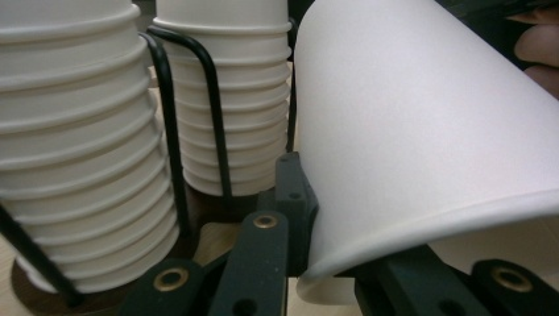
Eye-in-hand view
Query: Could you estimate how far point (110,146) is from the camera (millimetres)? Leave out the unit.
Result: 121
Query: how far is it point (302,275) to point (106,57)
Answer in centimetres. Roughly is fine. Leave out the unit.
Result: 11
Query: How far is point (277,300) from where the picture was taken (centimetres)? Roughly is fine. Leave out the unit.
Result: 5
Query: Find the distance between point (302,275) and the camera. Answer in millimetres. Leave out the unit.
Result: 80
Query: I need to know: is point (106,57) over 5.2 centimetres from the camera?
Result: Yes
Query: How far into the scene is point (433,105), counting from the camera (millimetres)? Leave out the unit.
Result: 68
